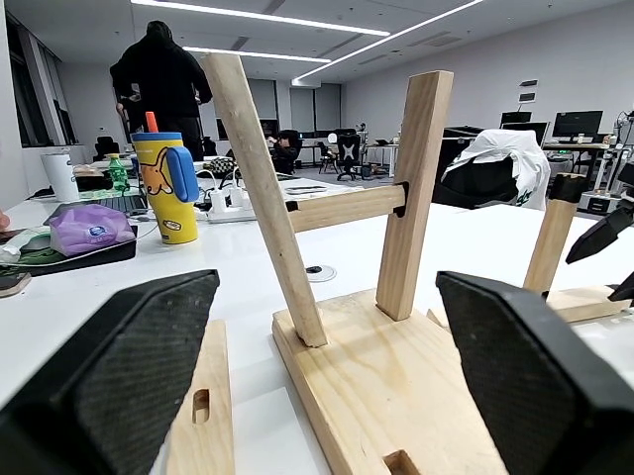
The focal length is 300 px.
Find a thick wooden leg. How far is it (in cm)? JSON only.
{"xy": [430, 89], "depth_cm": 22.8}
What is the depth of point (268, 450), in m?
0.19
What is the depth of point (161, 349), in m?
0.07
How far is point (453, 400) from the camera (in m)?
0.19
